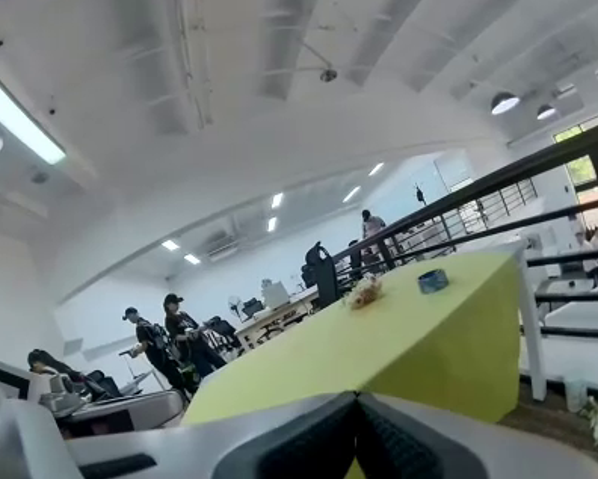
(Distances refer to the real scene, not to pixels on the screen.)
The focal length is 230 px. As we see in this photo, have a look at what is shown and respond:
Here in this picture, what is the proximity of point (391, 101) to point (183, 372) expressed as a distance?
19.681ft

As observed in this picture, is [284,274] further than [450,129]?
Yes

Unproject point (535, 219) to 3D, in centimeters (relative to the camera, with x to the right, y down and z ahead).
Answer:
(84.8, -12.0, 57.5)

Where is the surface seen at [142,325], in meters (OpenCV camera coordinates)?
(-2.540, 1.228, 3.273)

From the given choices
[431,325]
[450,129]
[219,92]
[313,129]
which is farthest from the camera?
[450,129]

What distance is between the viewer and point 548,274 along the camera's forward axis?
393.3cm

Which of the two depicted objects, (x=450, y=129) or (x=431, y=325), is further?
(x=450, y=129)

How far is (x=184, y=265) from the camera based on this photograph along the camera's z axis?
20.335 feet

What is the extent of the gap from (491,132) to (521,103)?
3.543ft

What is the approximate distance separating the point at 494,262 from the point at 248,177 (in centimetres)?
306.6

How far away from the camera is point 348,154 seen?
11.528 ft

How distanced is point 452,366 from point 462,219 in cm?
562.0

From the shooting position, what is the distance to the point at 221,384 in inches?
28.00

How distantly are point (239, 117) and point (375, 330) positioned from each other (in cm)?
358.0

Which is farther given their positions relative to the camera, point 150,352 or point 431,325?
point 150,352

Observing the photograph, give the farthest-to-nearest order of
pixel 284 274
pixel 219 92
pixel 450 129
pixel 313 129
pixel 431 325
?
pixel 284 274
pixel 450 129
pixel 313 129
pixel 219 92
pixel 431 325

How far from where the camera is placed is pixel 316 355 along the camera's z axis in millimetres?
553

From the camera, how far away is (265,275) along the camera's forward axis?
631.9cm

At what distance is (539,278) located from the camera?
3.931 metres

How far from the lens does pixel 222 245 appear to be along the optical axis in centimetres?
637.8

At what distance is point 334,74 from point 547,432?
3.376 m

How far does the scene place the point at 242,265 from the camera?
6381mm

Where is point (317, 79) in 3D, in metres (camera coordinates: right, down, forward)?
(0.187, -2.517, 3.365)
